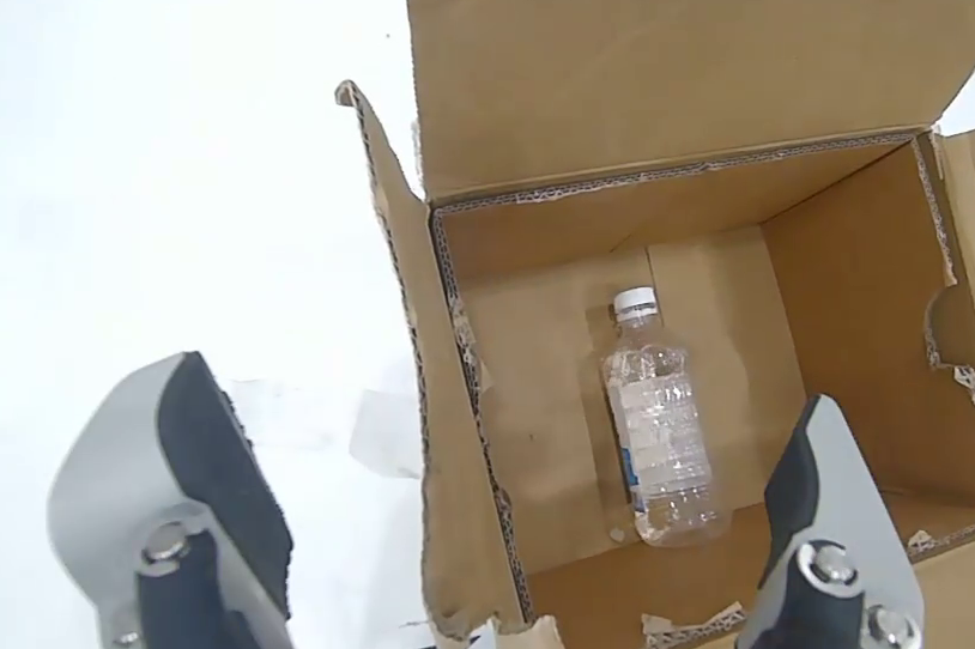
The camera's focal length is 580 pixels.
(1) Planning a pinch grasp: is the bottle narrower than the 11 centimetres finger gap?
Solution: yep
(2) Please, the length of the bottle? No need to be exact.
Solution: 18 centimetres
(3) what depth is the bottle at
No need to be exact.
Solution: 40 centimetres
